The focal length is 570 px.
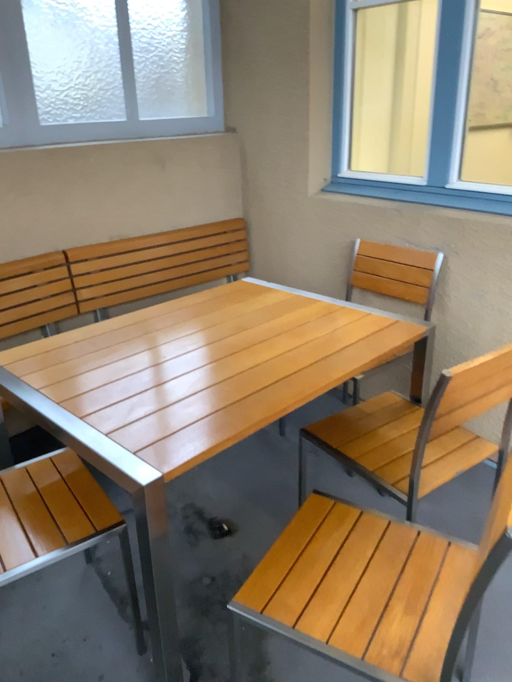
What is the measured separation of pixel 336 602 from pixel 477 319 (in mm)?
1471

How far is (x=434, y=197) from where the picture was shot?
245 cm

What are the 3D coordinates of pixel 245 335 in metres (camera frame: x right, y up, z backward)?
(-0.03, -0.01, -1.86)

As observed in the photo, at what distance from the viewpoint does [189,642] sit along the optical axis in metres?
1.63

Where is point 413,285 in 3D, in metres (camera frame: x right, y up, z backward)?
(0.68, 0.21, -2.45)

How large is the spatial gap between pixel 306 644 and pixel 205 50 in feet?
10.00

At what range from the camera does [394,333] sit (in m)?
1.85

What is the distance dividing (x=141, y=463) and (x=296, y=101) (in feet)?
7.20

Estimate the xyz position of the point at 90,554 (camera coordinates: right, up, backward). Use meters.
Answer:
(-0.56, -0.75, -1.94)

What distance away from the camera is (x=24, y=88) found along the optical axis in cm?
251

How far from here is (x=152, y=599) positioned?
145 cm

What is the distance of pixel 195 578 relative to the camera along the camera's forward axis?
1863mm

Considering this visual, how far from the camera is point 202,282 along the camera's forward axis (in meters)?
3.21

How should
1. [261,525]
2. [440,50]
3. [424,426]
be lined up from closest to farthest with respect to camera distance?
[424,426], [261,525], [440,50]

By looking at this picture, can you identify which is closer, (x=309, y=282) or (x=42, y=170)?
(x=42, y=170)

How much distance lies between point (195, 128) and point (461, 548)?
253 cm

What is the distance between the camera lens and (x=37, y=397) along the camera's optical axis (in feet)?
4.94

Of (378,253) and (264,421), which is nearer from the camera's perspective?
(264,421)

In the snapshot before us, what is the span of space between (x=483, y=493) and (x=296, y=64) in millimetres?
2107

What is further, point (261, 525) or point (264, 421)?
point (261, 525)

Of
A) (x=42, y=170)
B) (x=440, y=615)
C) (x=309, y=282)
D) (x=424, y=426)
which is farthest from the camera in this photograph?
(x=309, y=282)

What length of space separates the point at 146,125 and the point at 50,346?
65.1 inches

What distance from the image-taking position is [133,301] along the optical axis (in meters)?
2.93
